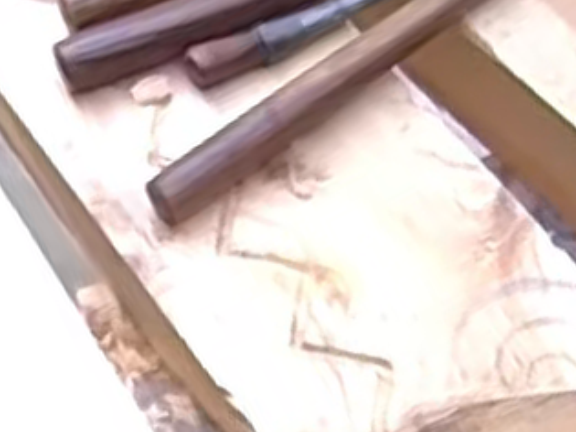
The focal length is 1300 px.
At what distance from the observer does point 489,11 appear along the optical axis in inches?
18.31

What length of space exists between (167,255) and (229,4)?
96 mm

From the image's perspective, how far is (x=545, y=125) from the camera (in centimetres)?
49.3

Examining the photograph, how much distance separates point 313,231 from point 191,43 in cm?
8.0

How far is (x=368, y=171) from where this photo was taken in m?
0.438

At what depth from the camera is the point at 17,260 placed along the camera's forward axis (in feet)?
1.413

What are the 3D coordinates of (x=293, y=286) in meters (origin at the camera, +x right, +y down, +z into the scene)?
(0.002, 0.023, 0.417)

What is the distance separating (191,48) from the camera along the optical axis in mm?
447

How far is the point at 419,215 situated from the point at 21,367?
0.454 ft

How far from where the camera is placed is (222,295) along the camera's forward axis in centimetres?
41.4

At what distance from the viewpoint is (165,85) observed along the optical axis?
1.492 ft

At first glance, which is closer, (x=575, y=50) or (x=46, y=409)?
(x=46, y=409)

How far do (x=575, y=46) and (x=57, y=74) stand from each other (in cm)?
18.2

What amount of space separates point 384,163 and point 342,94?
27 mm

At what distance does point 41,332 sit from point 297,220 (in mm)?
90

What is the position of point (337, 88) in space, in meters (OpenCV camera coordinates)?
(0.017, -0.043, 0.437)

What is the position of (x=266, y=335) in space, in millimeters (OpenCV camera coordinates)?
(-7, 38, 407)

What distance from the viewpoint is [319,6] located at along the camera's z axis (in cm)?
46.0

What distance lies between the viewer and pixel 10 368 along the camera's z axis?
1.356 ft

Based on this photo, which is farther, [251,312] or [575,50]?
[575,50]
